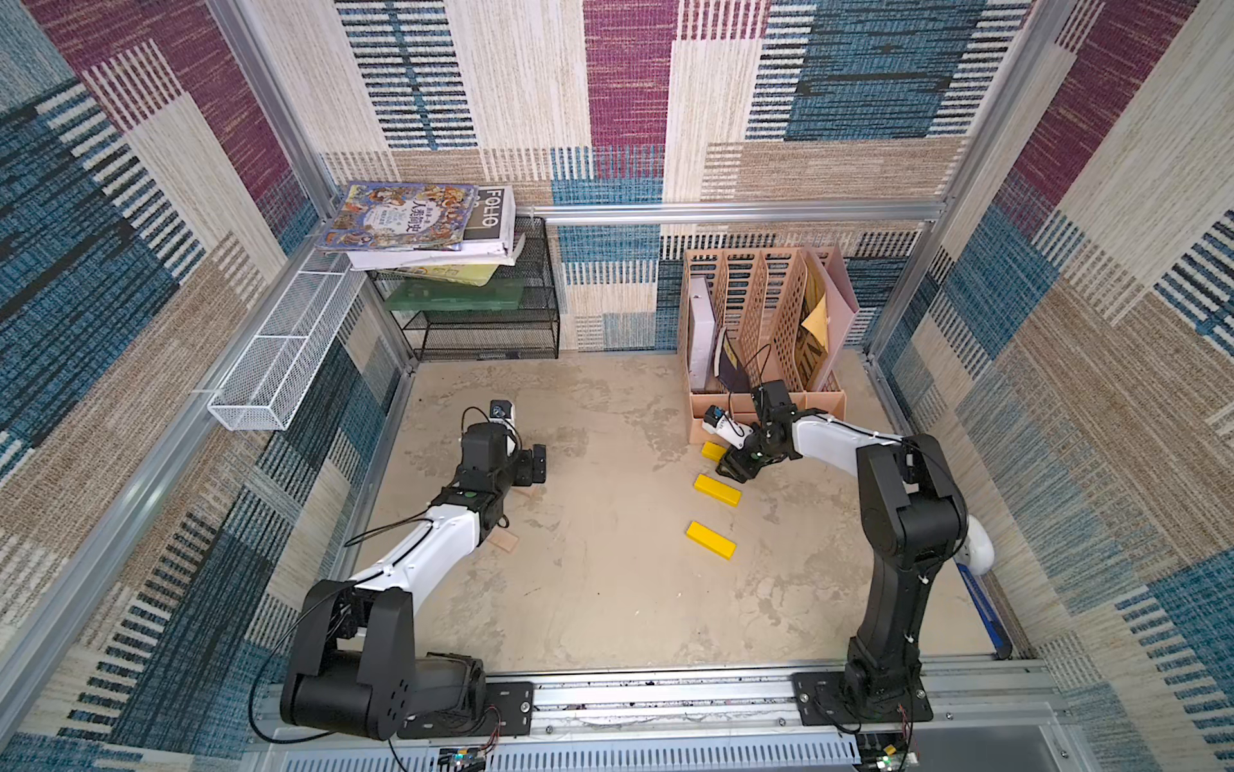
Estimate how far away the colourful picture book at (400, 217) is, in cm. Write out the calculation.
Edge pixels: (329, 217), (470, 217)
Real size ≈ 23.8 cm
Apparent size = 470 − 329 = 141 px
Focal length ≈ 490 px
Depth = focal length × real size / apparent size = 490 × 23.8 / 141 = 82.7 cm
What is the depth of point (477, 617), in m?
0.84
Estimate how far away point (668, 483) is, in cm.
99.2
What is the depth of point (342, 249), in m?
0.78
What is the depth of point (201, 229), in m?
0.66
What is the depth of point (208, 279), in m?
0.68
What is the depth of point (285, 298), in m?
0.79
